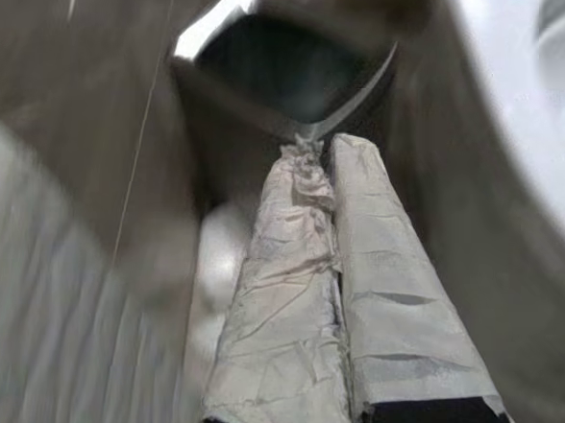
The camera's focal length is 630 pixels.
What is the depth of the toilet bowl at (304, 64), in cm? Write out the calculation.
Physical size ≈ 22.7 cm
Edges: (187, 120), (373, 33)
Apparent size = √((373 - 187)² + (120 - 33)²) = 205 px
Distance from the camera = focal length × physical size / apparent size = 630 × 22.7 / 205 = 69.8 cm
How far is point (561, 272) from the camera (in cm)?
40.6
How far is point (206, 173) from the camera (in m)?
0.806
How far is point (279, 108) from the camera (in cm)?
63.0
